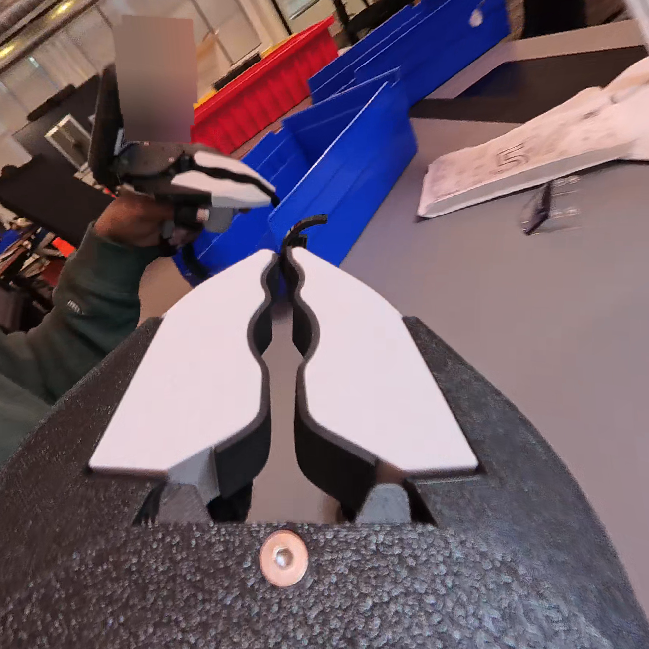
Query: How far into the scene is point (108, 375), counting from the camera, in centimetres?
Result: 7.8 cm.
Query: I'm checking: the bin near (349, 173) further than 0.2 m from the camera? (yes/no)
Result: Yes
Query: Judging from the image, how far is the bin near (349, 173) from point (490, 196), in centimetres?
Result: Roughly 13.6 cm in a straight line.
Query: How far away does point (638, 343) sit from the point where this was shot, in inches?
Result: 8.9 in from the camera.
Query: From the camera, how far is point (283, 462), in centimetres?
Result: Around 28.5 cm.
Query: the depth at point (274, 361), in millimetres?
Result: It's 362 mm away.
